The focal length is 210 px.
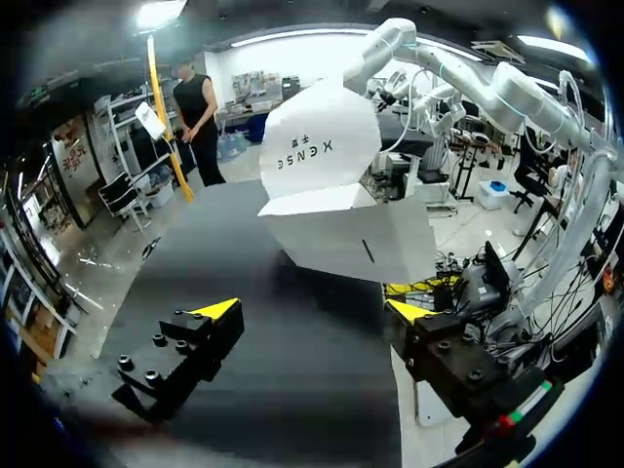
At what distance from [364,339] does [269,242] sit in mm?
329

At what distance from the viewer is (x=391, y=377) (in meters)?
0.247

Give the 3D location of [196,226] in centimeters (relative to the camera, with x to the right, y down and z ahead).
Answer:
(-39.0, -0.7, 60.8)

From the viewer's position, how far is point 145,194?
90.12 inches

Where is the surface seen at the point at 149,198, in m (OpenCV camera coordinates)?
(-2.393, -0.445, 2.283)

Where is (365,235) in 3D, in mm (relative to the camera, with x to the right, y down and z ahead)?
(61, 8, 239)

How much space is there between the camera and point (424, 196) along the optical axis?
168.6 cm

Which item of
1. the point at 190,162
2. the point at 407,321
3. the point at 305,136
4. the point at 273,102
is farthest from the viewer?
the point at 273,102

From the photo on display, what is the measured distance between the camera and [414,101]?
1111 mm

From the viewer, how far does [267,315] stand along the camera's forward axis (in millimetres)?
360

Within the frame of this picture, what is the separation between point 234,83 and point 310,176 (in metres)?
5.243

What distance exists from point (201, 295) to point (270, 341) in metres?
0.201

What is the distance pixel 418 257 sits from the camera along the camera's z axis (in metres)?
0.222

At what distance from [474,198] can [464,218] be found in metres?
0.592

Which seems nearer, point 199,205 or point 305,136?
point 305,136

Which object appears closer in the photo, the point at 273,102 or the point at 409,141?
the point at 409,141

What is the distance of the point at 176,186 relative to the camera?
2.902 meters

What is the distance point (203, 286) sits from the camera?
42.0 cm

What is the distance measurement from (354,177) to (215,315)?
211mm

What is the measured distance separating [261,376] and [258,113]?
461.2 cm

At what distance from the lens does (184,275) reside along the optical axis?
44.7 centimetres

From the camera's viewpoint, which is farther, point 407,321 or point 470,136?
point 470,136

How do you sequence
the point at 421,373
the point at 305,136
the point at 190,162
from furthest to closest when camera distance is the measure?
the point at 190,162, the point at 305,136, the point at 421,373
